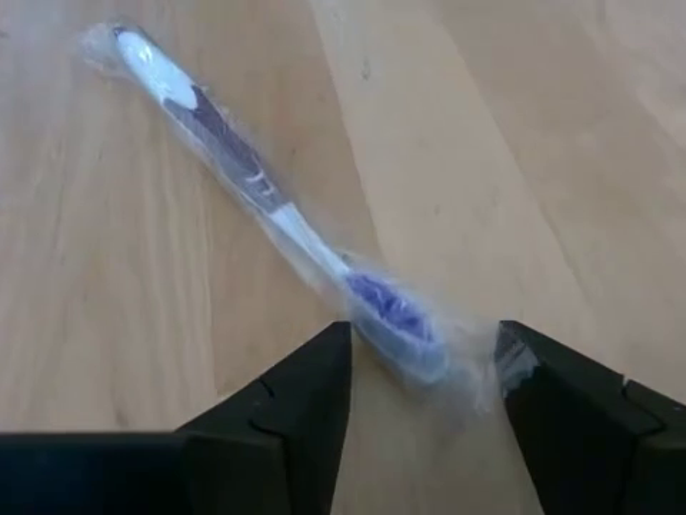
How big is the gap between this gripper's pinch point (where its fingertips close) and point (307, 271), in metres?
0.039

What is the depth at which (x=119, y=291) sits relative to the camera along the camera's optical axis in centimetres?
13.5

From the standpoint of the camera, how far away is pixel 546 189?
5.14 inches

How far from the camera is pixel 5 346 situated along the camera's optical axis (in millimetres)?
132

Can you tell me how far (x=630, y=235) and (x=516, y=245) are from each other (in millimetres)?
31

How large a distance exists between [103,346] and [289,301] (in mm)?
51

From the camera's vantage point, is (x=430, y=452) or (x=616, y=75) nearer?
(x=430, y=452)

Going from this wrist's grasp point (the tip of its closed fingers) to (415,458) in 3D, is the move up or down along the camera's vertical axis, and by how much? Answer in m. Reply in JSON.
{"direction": "down", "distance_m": 0.026}

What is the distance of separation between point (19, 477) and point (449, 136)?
13.5 cm

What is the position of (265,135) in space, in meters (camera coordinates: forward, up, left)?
(0.157, 0.041, 0.026)

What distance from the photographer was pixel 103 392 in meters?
0.121

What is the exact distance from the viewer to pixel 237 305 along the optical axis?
127 mm

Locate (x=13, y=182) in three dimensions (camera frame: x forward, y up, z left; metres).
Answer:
(0.163, 0.025, 0.110)

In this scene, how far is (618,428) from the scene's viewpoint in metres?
0.058

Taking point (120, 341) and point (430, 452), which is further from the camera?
point (120, 341)

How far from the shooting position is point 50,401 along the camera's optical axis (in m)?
0.122

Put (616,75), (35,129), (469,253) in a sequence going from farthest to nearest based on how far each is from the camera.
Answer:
(35,129), (616,75), (469,253)

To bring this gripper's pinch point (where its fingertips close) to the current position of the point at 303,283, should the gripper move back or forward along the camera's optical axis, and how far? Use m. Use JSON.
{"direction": "forward", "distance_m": 0.020}

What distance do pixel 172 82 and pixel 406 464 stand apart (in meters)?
0.150

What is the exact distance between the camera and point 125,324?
0.130 meters

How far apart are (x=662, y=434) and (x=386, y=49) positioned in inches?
6.07

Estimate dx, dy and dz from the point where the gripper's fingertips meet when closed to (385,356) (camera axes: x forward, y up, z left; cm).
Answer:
(0.5, -0.5, 0.9)

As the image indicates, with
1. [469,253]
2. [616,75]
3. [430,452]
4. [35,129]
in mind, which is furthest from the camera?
[35,129]

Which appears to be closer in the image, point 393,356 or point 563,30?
point 393,356

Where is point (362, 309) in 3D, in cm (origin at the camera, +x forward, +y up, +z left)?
(11.7, -1.3, -0.5)

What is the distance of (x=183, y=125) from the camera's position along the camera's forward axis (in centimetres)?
16.2

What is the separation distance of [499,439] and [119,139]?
0.504 ft
